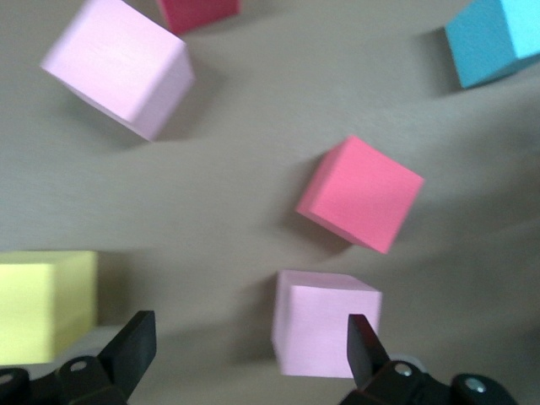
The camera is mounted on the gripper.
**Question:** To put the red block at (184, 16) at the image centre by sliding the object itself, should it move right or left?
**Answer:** right

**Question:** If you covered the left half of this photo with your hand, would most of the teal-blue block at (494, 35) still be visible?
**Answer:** yes

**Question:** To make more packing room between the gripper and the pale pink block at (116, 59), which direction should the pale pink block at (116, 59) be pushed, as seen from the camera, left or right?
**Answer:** left

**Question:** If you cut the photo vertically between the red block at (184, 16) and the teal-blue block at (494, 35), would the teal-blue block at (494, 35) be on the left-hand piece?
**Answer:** no

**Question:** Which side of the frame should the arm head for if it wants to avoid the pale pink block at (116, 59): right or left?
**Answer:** right

